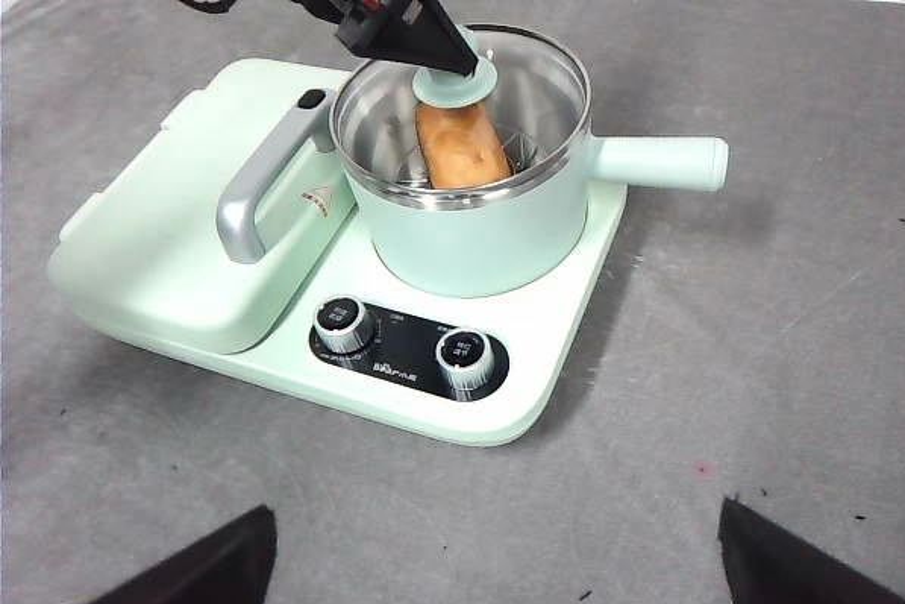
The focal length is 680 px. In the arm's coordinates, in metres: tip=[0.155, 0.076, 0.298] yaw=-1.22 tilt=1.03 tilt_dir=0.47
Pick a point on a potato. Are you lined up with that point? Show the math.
Potato: pixel (463, 144)
Spot straight below the gripper: below the image
Error right in the image ≈ -0.046 m
Error up in the image ≈ 0.296 m
Image right, in the arm's axes = (cos(yaw), sin(yaw)) = (cos(-1.22), sin(-1.22)) = (0.344, -0.939)
Image up, in the arm's axes = (-sin(yaw), cos(yaw)) = (0.939, 0.344)
Move = error right · image right + error up · image up = -0.046 · (0.344, -0.939) + 0.296 · (0.939, 0.344) = (0.262, 0.145) m
New position = tip + move = (0.155, 0.076) + (0.262, 0.145) = (0.417, 0.221) m
Distance to move = √(0.262² + 0.145²) = 0.299 m
Lined up (within 0.02 m)? 0.299 ≥ 0.02, so no
